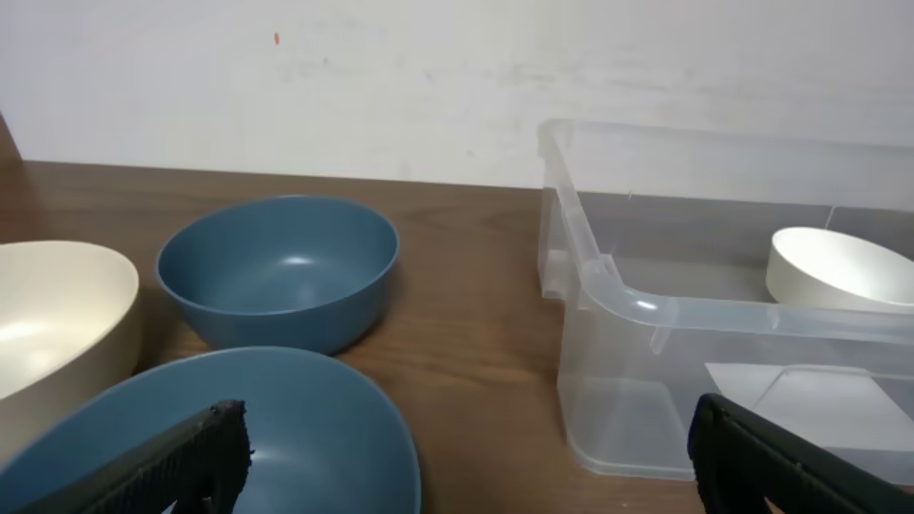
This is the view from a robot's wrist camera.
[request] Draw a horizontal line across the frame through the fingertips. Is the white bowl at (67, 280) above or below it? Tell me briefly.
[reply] In the frame, the white bowl at (67, 280) is above the fingertips.
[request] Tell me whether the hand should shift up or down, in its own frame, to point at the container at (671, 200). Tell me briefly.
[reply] It's down.
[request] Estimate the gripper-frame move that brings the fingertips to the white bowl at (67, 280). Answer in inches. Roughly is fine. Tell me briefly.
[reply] Shift 11in left, 4in down and 9in forward.
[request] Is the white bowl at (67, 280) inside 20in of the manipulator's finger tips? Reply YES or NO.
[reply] YES
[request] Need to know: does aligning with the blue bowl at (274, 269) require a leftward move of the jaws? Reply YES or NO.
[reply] YES
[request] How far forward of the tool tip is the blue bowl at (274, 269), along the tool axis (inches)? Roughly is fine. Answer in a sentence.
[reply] To be level with the blue bowl at (274, 269), the gripper must still advance 11in.
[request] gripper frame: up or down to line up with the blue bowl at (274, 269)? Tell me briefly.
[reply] Go down.
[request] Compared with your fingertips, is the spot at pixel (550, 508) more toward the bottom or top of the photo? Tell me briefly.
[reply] The spot at pixel (550, 508) is nearer the bottom of the photo than the fingertips.
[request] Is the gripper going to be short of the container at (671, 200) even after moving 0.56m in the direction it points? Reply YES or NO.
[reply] NO
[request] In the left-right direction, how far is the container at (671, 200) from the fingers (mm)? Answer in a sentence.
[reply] The sideways correction needed to align the end effector with the container at (671, 200) is 201mm right.
